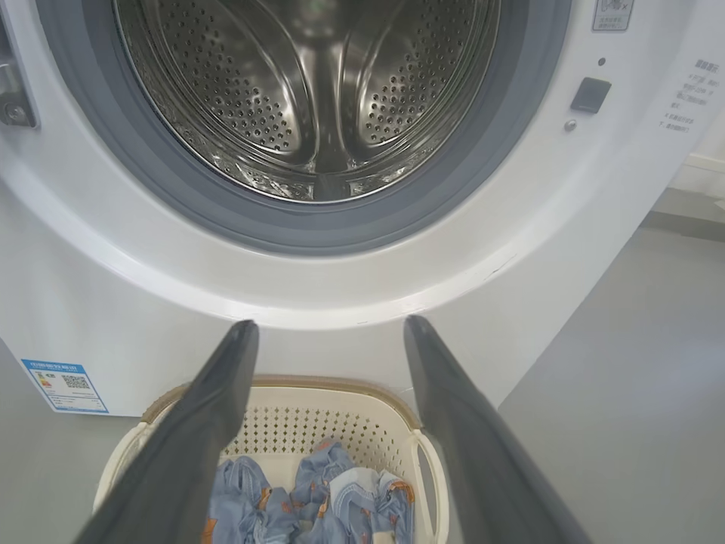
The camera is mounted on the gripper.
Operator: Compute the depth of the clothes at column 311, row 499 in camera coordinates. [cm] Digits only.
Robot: 39
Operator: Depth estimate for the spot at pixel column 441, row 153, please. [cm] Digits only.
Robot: 30
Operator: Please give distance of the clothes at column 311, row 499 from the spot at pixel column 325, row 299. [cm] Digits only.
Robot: 21
